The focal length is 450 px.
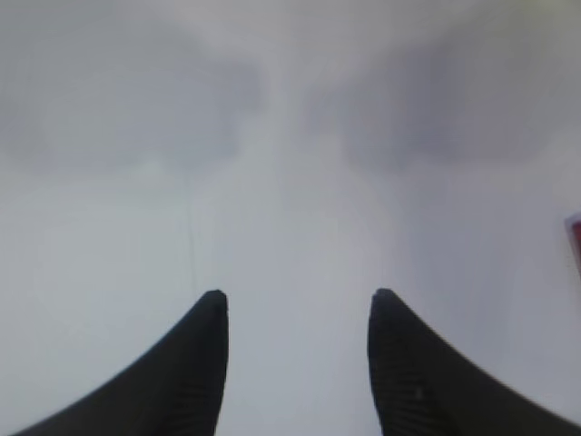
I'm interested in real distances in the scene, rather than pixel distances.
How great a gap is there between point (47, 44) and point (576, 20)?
0.260 meters

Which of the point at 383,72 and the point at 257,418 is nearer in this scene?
the point at 383,72

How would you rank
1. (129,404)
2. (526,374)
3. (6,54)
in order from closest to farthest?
(129,404) < (6,54) < (526,374)

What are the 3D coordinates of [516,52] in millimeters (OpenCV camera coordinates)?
(117, -78, 233)

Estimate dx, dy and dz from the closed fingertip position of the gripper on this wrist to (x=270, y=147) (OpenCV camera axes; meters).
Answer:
(-0.012, -0.059, 0.101)

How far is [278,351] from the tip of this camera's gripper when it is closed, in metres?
0.131

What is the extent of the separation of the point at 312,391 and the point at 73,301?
134 millimetres

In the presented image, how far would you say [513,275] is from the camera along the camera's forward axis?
25.5cm

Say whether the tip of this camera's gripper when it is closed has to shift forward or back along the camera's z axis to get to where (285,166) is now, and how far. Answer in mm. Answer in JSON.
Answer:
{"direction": "forward", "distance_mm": 104}

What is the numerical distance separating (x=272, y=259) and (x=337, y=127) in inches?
2.96

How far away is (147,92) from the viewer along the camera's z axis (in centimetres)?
20.9

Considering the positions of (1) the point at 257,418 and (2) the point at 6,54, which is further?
(1) the point at 257,418

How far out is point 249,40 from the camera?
0.211 m

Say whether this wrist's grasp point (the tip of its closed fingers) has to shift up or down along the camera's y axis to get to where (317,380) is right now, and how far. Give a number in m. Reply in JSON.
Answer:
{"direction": "down", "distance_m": 0.066}

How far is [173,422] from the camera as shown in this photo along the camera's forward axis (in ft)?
0.234

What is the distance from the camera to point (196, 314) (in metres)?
0.102

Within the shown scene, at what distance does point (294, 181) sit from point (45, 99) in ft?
0.394

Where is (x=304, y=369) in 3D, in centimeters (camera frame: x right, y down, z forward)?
(0.8, 9.1, 24.6)

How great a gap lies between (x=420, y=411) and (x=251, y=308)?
0.162 meters

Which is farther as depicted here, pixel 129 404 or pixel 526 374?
pixel 526 374

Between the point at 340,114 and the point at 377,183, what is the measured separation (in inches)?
1.60

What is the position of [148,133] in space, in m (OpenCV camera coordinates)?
(-0.067, -0.033, 0.212)

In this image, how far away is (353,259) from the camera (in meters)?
0.239

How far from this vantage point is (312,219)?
0.759 ft

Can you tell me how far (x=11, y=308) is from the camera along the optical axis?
217 millimetres

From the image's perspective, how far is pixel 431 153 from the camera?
0.771 feet

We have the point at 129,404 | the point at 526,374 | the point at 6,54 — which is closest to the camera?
the point at 129,404
